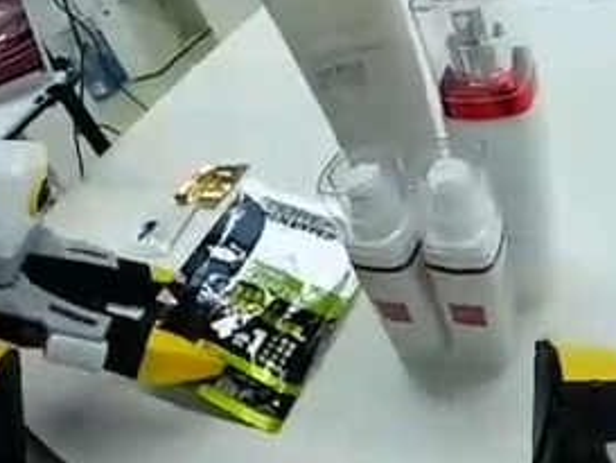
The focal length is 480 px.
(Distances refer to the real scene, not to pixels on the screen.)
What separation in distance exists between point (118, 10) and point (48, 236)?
11.839ft

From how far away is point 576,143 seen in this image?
11.78 inches

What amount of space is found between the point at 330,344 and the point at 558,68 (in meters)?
0.306

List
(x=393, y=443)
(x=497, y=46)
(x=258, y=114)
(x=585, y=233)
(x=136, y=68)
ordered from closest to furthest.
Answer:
1. (x=497, y=46)
2. (x=393, y=443)
3. (x=585, y=233)
4. (x=258, y=114)
5. (x=136, y=68)

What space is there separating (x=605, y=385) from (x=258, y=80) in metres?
0.612

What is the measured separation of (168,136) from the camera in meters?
0.616

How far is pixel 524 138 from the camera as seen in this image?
6.66 inches

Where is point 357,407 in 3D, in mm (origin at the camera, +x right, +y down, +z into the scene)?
(27, 93, 239)

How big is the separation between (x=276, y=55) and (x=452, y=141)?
1.828ft

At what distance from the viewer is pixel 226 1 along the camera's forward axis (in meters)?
2.771

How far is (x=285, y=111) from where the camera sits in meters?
0.527

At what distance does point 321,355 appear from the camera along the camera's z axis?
27.2cm

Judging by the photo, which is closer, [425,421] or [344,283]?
[425,421]

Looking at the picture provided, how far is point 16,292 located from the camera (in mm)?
217

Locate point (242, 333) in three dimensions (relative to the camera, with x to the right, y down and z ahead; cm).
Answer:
(-3.8, 6.2, 28.1)

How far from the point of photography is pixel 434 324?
8.40 inches

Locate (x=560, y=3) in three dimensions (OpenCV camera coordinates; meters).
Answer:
(0.297, -0.245, 0.446)

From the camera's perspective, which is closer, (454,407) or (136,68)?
(454,407)

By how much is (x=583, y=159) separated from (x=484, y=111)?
0.172 metres

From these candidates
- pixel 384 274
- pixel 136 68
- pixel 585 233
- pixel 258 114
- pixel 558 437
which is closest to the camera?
pixel 558 437

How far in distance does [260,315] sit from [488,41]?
201 mm

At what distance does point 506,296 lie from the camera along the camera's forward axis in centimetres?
18.9

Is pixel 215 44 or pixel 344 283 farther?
pixel 215 44
